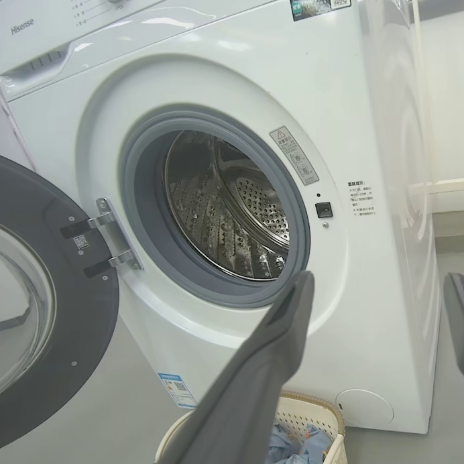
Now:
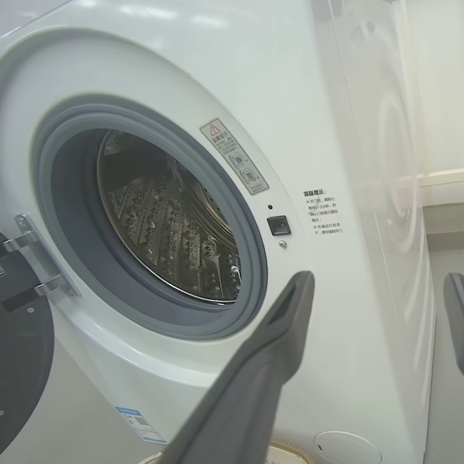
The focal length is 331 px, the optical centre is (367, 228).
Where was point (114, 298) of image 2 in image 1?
[174, 271]
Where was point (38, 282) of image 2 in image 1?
[110, 256]
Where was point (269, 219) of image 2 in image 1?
[316, 204]
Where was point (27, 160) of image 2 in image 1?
[117, 153]
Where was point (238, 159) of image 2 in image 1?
[297, 157]
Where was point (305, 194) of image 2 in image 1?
[349, 184]
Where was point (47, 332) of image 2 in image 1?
[115, 298]
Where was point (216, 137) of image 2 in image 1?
[282, 140]
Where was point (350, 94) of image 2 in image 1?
[385, 111]
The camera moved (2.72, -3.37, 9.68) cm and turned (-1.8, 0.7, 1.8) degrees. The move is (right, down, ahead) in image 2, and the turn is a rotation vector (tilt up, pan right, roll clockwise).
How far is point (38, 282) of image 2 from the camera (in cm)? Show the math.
Match in image 1: (110, 256)
Lens distortion: too large to triangulate
Depth ≈ 45.3 cm
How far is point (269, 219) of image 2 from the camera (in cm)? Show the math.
Match in image 1: (316, 204)
Lens distortion: small
Corrected for the turn = (316, 204) rotated by (1.8, -0.7, -1.8) degrees = (311, 195)
Parallax in x = 311 - 269 = 42 px
Pixels from centre = 311 - 367 = -56 px
Depth = (focal length * move right - pixels from centre * move ahead) / parallax = (331 * 2.72 - (-56) * 9.68) / 42 = (900.32 - (-542.08)) / 42 = 1442.4 / 42 = 34.3 cm
